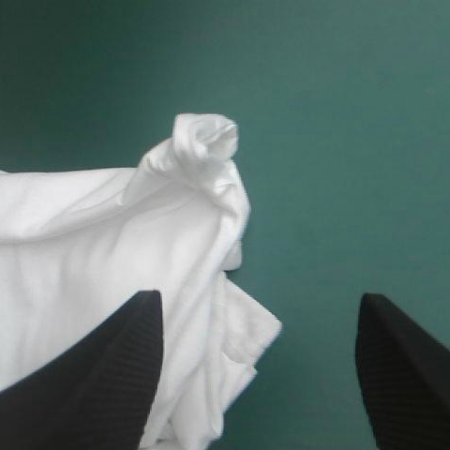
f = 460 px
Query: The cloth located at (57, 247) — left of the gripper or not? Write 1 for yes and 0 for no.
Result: 1
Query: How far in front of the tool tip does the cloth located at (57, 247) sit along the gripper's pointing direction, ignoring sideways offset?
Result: It's 0.123 m.
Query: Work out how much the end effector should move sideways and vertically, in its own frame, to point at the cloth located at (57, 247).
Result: It's 0.108 m left and 0.038 m down.
